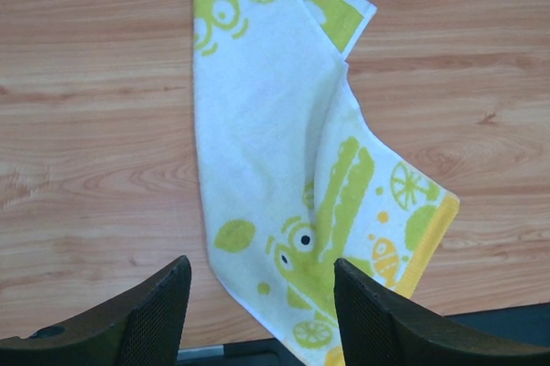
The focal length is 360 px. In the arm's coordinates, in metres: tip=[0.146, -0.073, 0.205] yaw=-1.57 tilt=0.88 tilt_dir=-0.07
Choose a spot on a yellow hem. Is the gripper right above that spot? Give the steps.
Yellow hem: at (447, 209)
Where the gripper would land: (245, 246)
Gap right in the image ≈ 0.208 m
Gap up in the image ≈ 0.037 m
Image right, in the arm's axes = (cos(yaw), sin(yaw)) = (cos(-1.57), sin(-1.57)) = (0.001, -1.000)
Image up, in the arm's axes = (-sin(yaw), cos(yaw)) = (1.000, 0.001)
Move = gap right × image right + gap up × image up = 0.208 × (0.001, -1.000) + 0.037 × (1.000, 0.001) = (0.037, -0.208) m
New position = tip + move = (0.146, -0.073) + (0.037, -0.208) = (0.183, -0.281) m
Length of the move = √(0.037² + (-0.208)²) = 0.211 m
Lined up (within 0.02 m)? 0.211 ≥ 0.02, so no
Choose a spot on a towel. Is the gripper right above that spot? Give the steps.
Towel: at (304, 190)
Where the gripper would land: (245, 246)
Gap right in the image ≈ 0.058 m
Gap up in the image ≈ 0.054 m
Image right, in the arm's axes = (cos(yaw), sin(yaw)) = (cos(-1.57), sin(-1.57)) = (0.001, -1.000)
Image up, in the arm's axes = (-sin(yaw), cos(yaw)) = (1.000, 0.001)
Move = gap right × image right + gap up × image up = 0.058 × (0.001, -1.000) + 0.054 × (1.000, 0.001) = (0.054, -0.058) m
New position = tip + move = (0.146, -0.073) + (0.054, -0.058) = (0.200, -0.131) m
Length of the move = √(0.054² + (-0.058)²) = 0.079 m
Lined up (within 0.02 m)? 0.079 ≥ 0.02, so no
